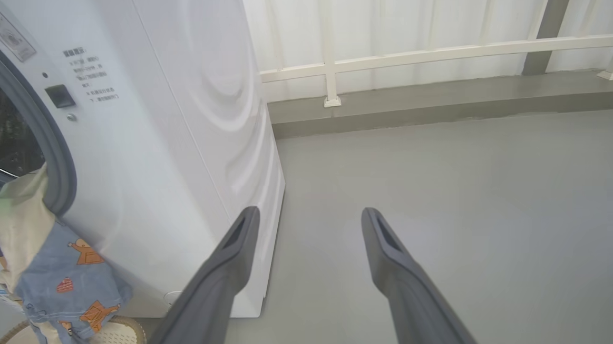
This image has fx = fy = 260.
[request] What's the range from the camera to the spot at pixel <62, 272>?
[reply] The depth is 13.3 inches.
[request] In this picture, how far from the camera is the spot at pixel <485, 185>?
[reply] Roughly 28.4 inches from the viewpoint.
[request] Looking at this photo, is the cream-white railing seen at <439, 52> or the spot at pixel <94, 141> farther from where the picture was taken?
[reply] I'd go with the cream-white railing seen at <439, 52>.
[request] Please tell me the depth of the low grey kerb seen at <439, 102> as seen from the camera.
[reply] Estimated at 41.7 inches.
[request] From the camera, how far is the spot at pixel <557, 60>?
[reply] Somewhere near 45.3 inches.
[request] Can you tell me whether the spot at pixel <226, 160> or the spot at pixel <420, 0> is closer to the camera?
[reply] I'd say the spot at pixel <226, 160>.
[request] Distance of the cream-white railing seen at <439, 52> relative to the low grey kerb seen at <439, 102>?
[reply] ~7.9 inches
[request] So how far is the grey post seen at <543, 31> from the spot at pixel <300, 144>?
[reply] My estimate is 42.7 inches.
